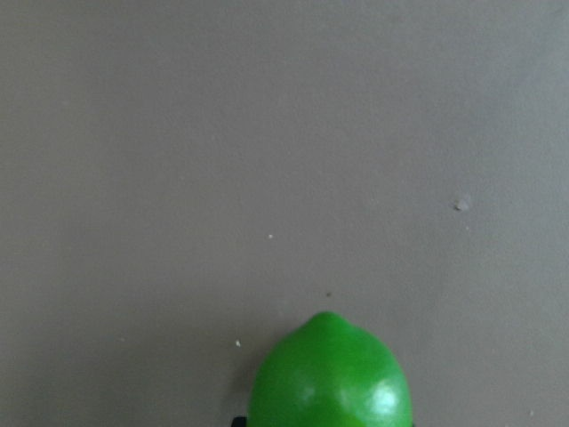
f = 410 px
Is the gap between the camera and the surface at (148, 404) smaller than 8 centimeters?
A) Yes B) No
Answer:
B
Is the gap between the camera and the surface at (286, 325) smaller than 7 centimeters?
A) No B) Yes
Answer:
A
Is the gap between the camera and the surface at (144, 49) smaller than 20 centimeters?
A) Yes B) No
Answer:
A
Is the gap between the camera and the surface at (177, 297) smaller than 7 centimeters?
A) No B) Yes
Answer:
A
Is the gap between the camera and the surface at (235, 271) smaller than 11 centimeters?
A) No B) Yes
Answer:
A
